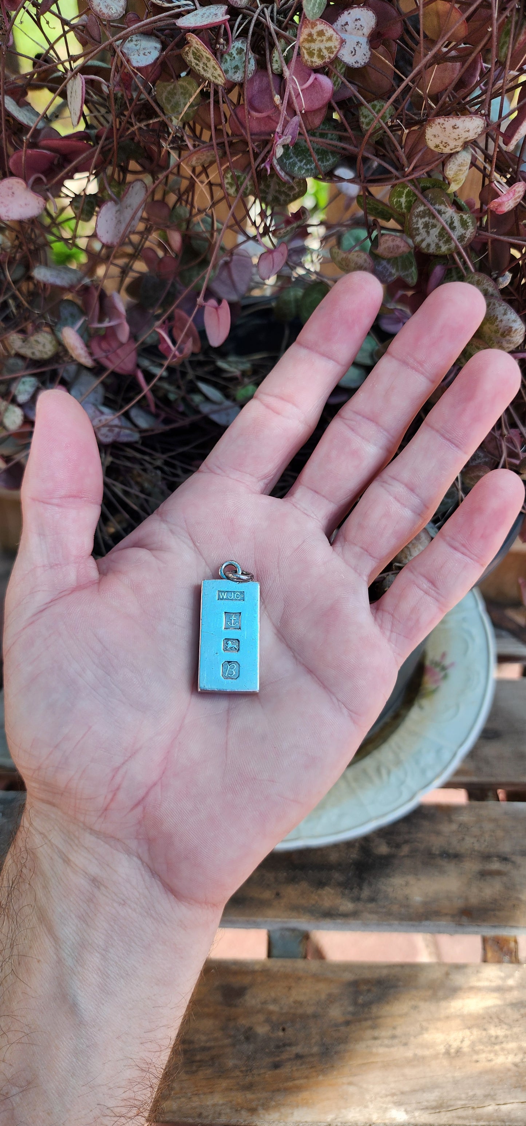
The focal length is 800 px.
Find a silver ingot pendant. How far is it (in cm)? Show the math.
Position in the image: (229, 632)
Endpoints: (228, 692), (231, 560)
Span in pixels = √((231 − 228)² + (692 − 560)²) = 132 px
Real span ≈ 4.5 cm
Depth = focal length × real span / span in pixels = 800 × 4.5 / 132 = 27.3 cm
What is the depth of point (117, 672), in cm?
26.6
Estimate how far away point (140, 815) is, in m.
0.26
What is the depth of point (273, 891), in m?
0.33
